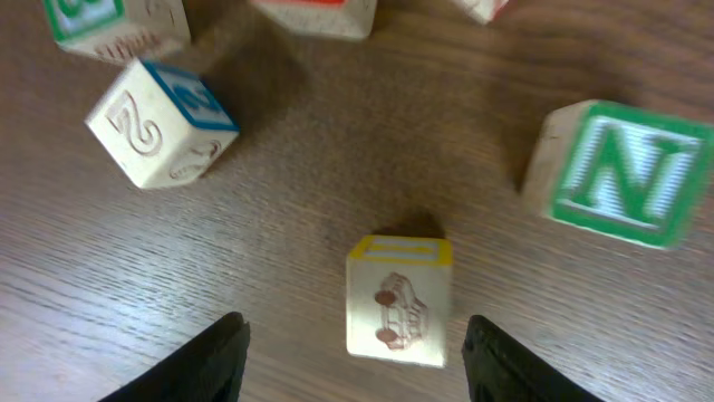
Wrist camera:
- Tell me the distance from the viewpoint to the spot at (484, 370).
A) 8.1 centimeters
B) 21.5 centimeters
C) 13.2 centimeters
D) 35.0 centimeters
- A) 8.1 centimeters
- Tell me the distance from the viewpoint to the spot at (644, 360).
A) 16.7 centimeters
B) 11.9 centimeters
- B) 11.9 centimeters
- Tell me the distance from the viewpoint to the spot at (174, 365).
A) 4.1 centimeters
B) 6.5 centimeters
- B) 6.5 centimeters
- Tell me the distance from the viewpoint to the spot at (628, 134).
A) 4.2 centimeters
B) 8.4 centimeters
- B) 8.4 centimeters
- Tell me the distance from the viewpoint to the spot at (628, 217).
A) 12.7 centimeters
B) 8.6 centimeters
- B) 8.6 centimeters
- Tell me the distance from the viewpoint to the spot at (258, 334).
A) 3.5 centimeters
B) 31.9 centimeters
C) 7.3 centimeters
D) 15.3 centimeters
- D) 15.3 centimeters
